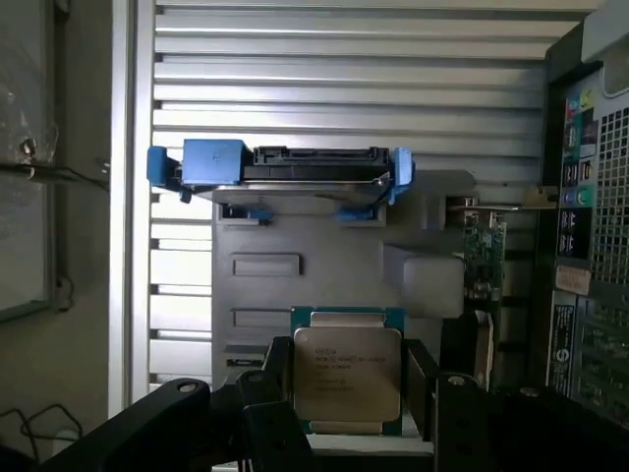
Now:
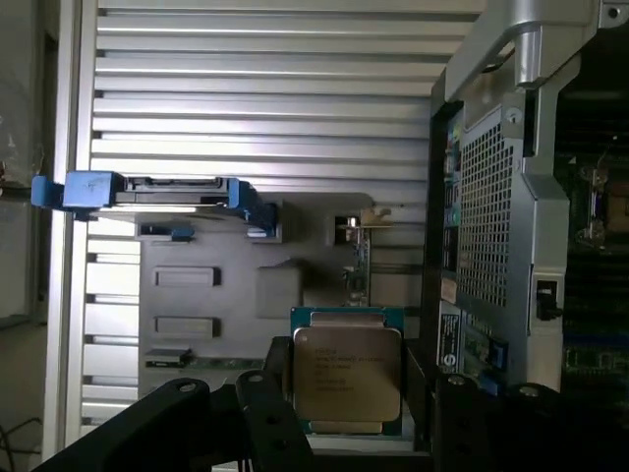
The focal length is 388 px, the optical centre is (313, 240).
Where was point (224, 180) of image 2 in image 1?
[381, 151]
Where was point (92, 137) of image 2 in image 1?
[153, 107]
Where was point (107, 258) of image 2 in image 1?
[172, 244]
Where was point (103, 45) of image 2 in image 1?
[163, 2]
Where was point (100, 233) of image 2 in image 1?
[164, 217]
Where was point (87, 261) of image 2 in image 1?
[151, 247]
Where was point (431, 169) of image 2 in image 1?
[547, 143]
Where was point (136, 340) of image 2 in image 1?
[207, 335]
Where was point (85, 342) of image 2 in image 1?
[150, 337]
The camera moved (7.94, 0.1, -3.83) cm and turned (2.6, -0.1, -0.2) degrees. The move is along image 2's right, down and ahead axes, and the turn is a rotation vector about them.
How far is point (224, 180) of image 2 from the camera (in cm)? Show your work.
Same point in image 1: (381, 151)
Lens distortion: small
Without the rotation = (381, 151) rotated by (-2.6, 0.1, 0.2) degrees = (381, 170)
Parallax in x = 381 - 224 = 157 px
Pixels from centre = 381 - 313 = 68 px
Depth = (focal length * move right - pixels from centre * move ahead) / parallax = (388 * 7.94 - 68 * (-3.83)) / 157 = (3080.72 - (-260.44)) / 157 = 3341.16 / 157 = 21.3 cm
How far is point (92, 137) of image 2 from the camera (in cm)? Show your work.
Same point in image 1: (153, 107)
Lens distortion: small
Without the rotation = (153, 107) rotated by (-2.6, 0.1, 0.2) degrees = (157, 126)
Parallax in x = 157 - 92 = 65 px
Pixels from centre = 157 - 313 = -156 px
Depth = (focal length * move right - pixels from centre * move ahead) / parallax = (388 * 7.94 - (-156) * (-3.83)) / 65 = (3080.72 - 597.48) / 65 = 2483.24 / 65 = 38.2 cm
